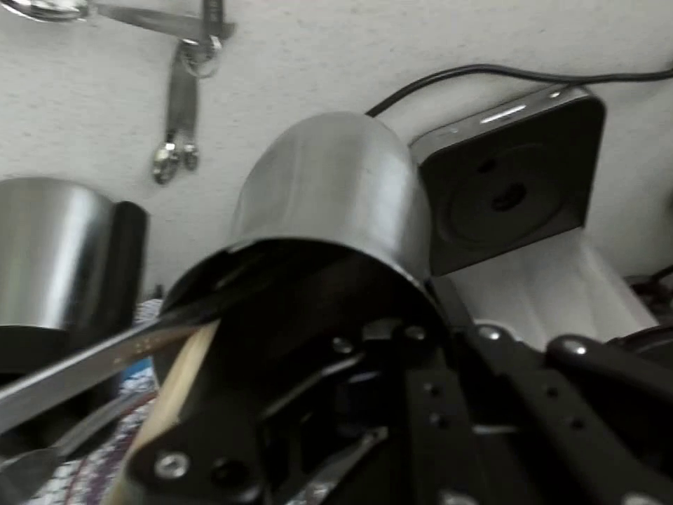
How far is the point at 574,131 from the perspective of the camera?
44.9 cm

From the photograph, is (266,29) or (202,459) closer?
(202,459)

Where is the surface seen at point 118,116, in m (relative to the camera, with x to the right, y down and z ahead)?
(-0.164, -0.103, 0.384)

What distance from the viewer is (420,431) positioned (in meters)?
0.085

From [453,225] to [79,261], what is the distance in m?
0.327

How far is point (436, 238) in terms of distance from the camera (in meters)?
0.505

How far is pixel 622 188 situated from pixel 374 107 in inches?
13.13

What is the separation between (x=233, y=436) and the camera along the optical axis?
8.9 cm

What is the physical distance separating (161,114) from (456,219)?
277 mm

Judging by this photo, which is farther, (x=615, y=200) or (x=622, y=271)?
(x=622, y=271)

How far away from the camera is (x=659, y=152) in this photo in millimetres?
554

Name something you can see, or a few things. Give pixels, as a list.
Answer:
- silver cup (333,186)
- wooden stick (176,382)

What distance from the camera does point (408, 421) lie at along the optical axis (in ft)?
0.289

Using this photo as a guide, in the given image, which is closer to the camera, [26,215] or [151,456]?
[151,456]

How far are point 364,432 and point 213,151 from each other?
34.2cm

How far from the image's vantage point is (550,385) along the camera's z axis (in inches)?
3.89

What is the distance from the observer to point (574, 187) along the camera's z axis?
1.647 ft

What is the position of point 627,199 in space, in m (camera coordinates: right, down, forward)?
(0.334, -0.061, 0.599)
